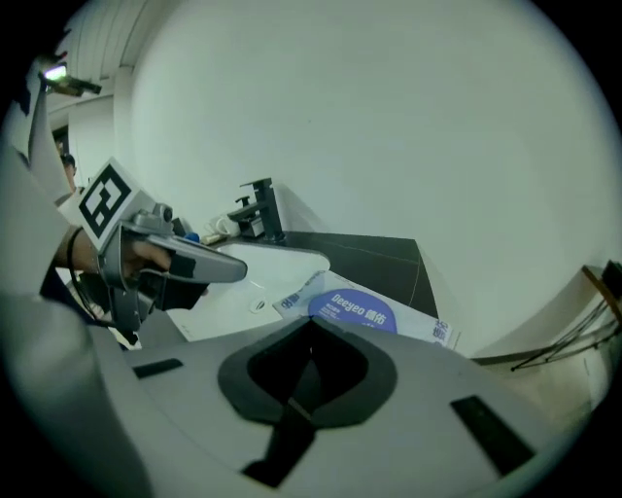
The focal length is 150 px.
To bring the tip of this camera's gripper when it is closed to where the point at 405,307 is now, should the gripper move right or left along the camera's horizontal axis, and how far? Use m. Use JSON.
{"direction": "right", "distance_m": 0.122}

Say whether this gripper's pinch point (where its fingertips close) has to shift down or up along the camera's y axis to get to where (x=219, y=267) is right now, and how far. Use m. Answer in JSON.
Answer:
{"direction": "up", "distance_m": 0.032}

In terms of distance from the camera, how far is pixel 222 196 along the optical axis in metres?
0.532

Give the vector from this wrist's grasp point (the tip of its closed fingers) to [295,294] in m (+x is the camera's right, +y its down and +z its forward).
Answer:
(-0.018, 0.021, 0.114)

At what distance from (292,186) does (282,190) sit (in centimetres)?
3.7

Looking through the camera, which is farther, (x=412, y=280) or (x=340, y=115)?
(x=340, y=115)

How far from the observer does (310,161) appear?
349 mm

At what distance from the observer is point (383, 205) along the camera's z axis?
1.096 ft

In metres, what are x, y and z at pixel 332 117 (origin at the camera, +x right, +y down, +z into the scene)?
(0.048, -0.298, 0.272)

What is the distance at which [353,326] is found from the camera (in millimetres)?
87

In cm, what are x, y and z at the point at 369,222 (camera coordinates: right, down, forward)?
(15.2, -6.4, 36.9)

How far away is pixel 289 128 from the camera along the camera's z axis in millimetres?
320

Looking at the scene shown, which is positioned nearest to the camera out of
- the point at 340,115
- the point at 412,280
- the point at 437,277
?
the point at 412,280

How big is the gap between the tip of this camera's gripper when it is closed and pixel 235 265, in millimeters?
90

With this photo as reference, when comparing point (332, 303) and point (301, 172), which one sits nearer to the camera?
point (332, 303)

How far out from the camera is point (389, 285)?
0.767ft

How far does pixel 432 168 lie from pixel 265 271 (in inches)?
20.34

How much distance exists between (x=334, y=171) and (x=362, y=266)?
23.6cm

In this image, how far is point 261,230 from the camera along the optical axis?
1.563 ft

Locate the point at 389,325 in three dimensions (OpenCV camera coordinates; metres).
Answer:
(0.082, 0.085, 0.135)

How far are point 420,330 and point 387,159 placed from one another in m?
0.329

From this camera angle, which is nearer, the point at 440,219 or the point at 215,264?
the point at 215,264

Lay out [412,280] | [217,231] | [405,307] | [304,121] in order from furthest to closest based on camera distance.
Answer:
1. [217,231]
2. [304,121]
3. [412,280]
4. [405,307]

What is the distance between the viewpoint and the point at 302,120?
297 mm

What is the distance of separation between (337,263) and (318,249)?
0.076m

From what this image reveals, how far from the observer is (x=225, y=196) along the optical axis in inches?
20.57

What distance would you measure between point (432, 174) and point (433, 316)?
291 millimetres
